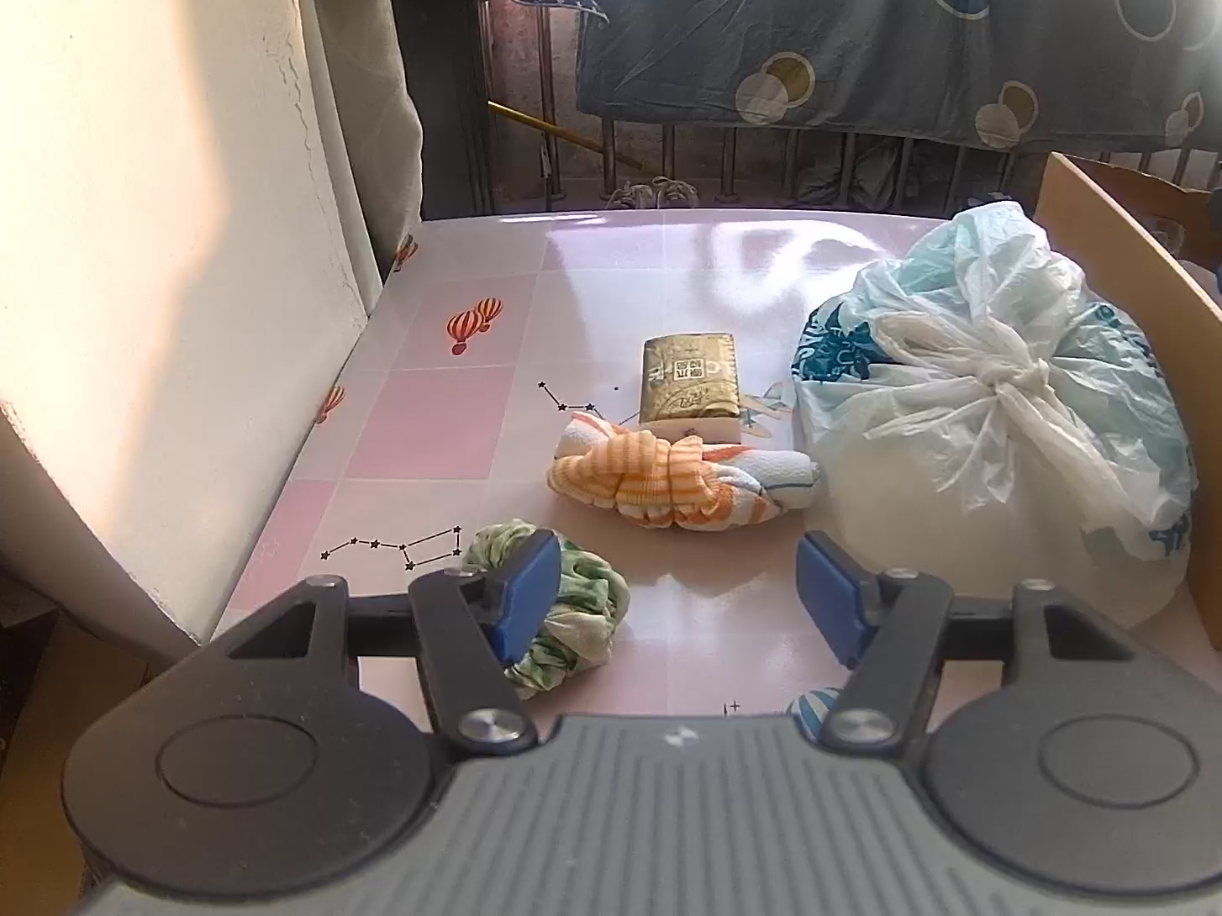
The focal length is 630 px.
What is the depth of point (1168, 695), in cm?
5.3
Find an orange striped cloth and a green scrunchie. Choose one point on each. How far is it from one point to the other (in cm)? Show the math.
Orange striped cloth: at (693, 485), depth ~ 28.6 cm
Green scrunchie: at (576, 633), depth ~ 22.6 cm
Difference across the image ~ 6.8 cm
Depth difference = 28.6 - 22.6 = 6.0 cm
Straight-line distance = sqrt(difference across the image**2 + depth difference**2) = sqrt(6.8**2 + 6.0**2) = 9.1 cm
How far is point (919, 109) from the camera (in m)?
1.309
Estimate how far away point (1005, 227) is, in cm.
31.6
